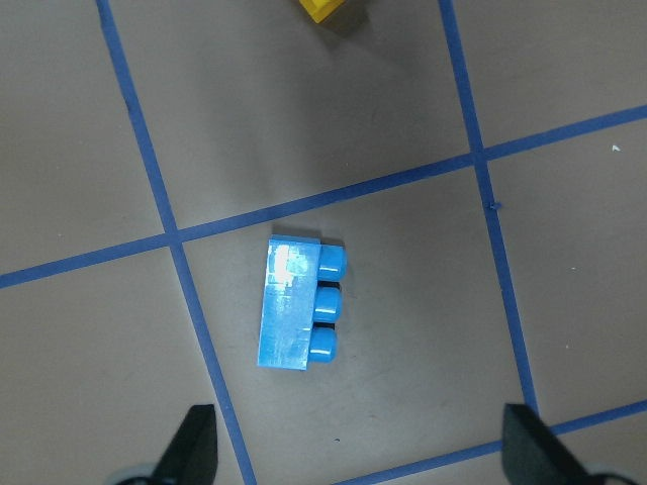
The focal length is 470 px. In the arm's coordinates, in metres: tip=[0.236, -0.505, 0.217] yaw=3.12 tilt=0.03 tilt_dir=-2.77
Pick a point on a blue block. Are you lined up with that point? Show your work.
Blue block: pixel (299, 262)
Spot straight below the gripper: (337, 297)
Gap right in the picture ~ -0.026 m
Gap up in the picture ~ 0.028 m
Picture right, in the arm's axes = (cos(yaw), sin(yaw)) = (cos(3.12), sin(3.12)) = (-1.000, 0.022)
Picture up, in the arm's axes = (-sin(yaw), cos(yaw)) = (-0.022, -1.000)
Move = gap right * picture right + gap up * picture up = -0.026 * (-1.000, 0.022) + 0.028 * (-0.022, -1.000) = (0.025, -0.029) m
Target = tip + move = (0.236, -0.505) + (0.025, -0.029) = (0.261, -0.534) m
Length of the move = sqrt(0.025**2 + (-0.029)**2) = 0.038 m
Lined up (within 0.02 m)? 0.038 >= 0.02, so no
